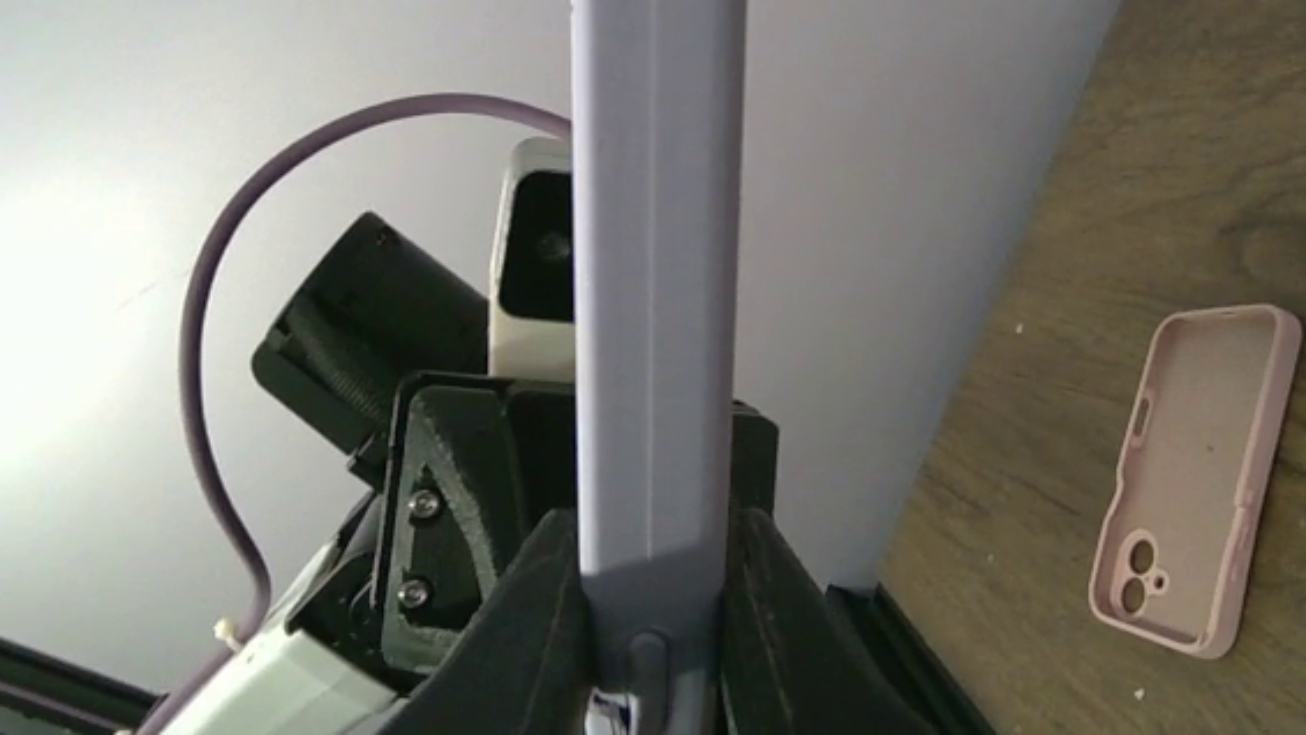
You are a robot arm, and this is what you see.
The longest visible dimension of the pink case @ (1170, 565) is 155 millimeters.
